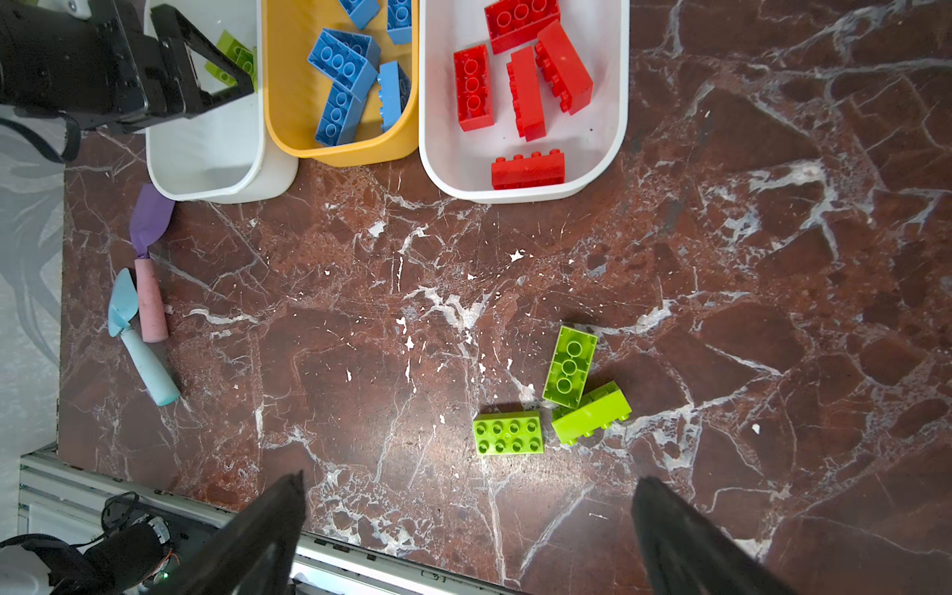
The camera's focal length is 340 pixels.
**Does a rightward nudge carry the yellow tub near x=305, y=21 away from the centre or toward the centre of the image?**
toward the centre

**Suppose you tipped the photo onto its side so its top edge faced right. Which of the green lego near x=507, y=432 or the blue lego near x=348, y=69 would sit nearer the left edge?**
the green lego

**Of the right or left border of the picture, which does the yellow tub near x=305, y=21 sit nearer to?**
left

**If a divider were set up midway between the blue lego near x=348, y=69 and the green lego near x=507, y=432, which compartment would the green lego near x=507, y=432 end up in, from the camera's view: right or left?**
right

